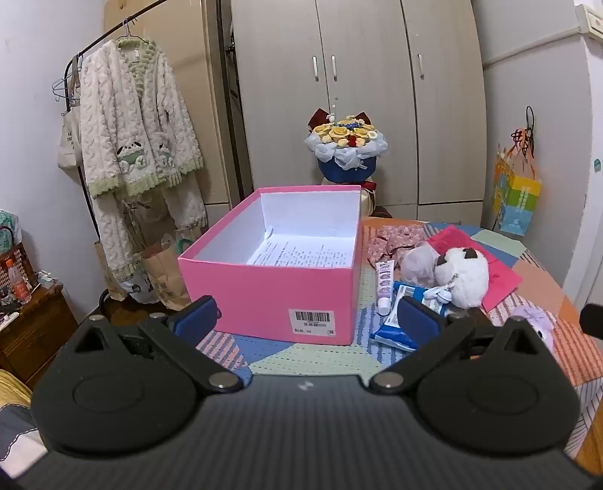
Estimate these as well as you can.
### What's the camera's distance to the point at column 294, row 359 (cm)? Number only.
30.2

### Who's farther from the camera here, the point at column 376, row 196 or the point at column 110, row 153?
point at column 376, row 196

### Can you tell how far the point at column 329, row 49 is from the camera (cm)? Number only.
94.4

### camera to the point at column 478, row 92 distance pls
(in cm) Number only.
93.7

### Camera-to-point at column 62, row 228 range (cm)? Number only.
107.5

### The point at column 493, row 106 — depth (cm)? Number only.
94.7

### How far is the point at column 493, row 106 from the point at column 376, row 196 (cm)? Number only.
70.6

